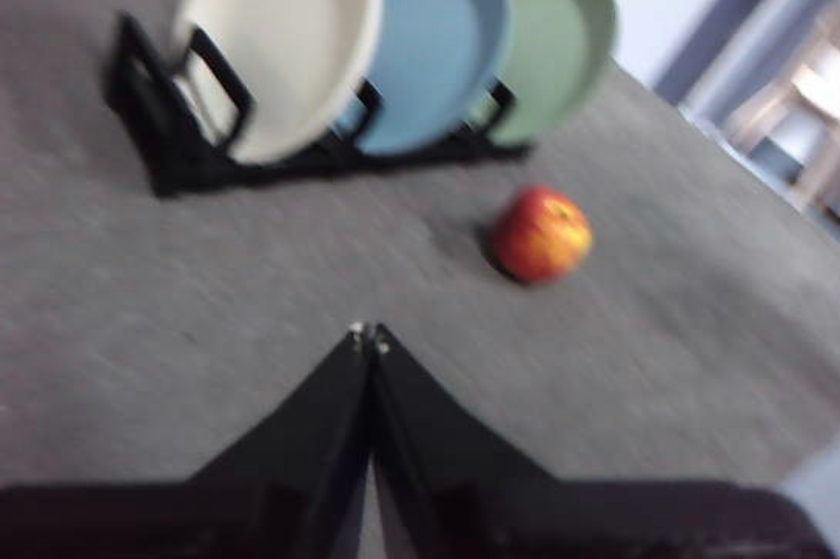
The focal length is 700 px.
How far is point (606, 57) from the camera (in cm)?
64.0
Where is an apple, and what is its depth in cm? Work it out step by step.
Location: (544, 236)
Opposite edges: (507, 271), (574, 203)
Size in the image = √((574 - 507)² + (271 - 203)²) = 95 px
Real size ≈ 7.5 cm
Depth = focal length · real size / size in the image = 700 · 7.5 / 95 = 55.3 cm
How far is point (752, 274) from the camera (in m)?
0.737
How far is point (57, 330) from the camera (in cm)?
38.0
